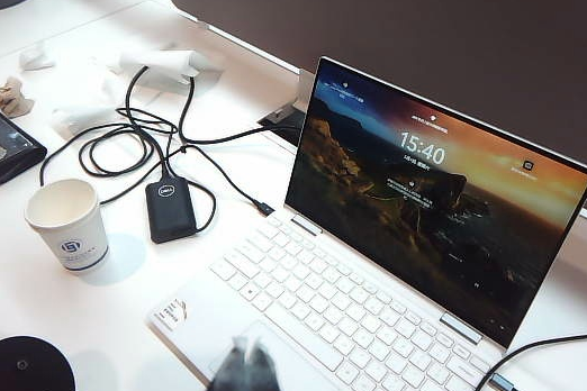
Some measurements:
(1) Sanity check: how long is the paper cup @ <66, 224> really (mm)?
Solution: About 111mm.
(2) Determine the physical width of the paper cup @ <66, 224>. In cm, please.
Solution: The paper cup @ <66, 224>: about 6.8cm.
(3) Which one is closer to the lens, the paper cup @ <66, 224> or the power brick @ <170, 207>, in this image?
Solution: Should be the paper cup.
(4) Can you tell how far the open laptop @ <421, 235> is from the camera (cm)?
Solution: About 53.0cm from the camera.
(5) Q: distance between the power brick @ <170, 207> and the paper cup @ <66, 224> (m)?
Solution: 0.135m
